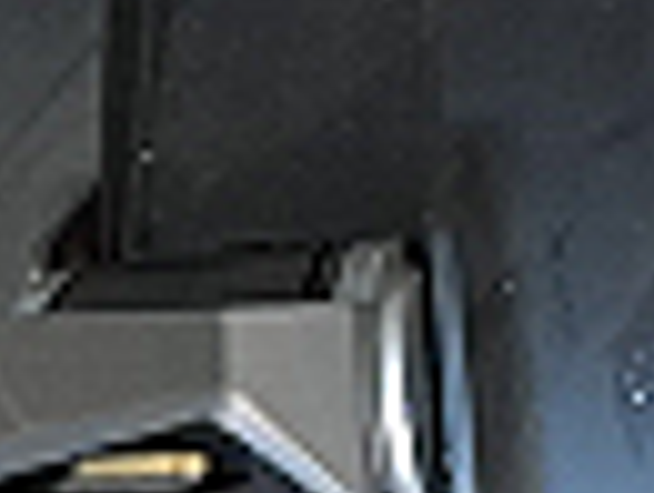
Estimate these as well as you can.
Q1. Is the separation between point (407, 135) and the camera under 27 inches?
A1. yep

Q2. Is the separation between point (256, 296) and the camera under 30 inches?
A2. yep

Q3. Is the separation between point (75, 377) and the camera under 20 inches?
A3. yep

Q4. Is the separation between point (155, 85) and the camera under 50 inches?
A4. yep

Q5. Is the separation between point (457, 196) and the camera under 30 inches?
A5. yep

Q6. Is the separation between point (457, 216) and the camera under 40 inches?
A6. yep

Q7. So how far away from us is point (206, 216) in this picture in inches? Number only.
A7. 19.1

